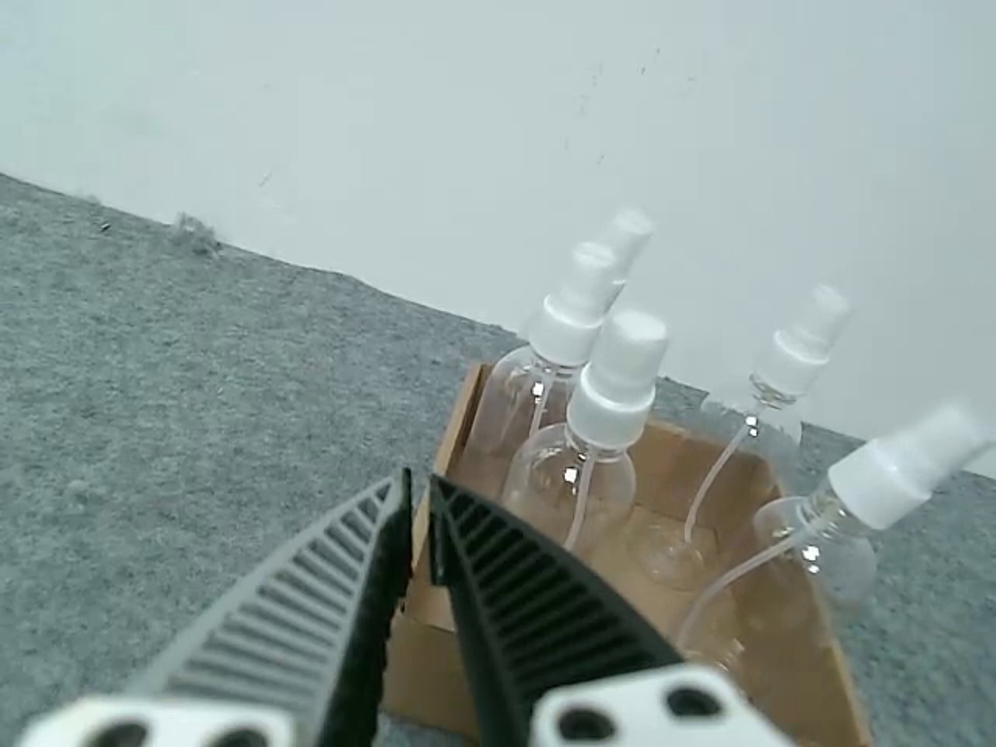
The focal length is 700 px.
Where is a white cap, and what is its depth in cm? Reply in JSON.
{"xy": [887, 478], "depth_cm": 21.1}
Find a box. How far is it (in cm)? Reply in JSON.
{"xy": [806, 693], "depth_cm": 25.6}
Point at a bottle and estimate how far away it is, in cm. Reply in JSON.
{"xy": [749, 416], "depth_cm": 32.4}
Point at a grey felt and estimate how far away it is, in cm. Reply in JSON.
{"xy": [198, 396], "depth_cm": 32.9}
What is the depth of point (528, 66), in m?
0.408
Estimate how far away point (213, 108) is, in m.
0.453
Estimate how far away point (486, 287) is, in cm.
48.8
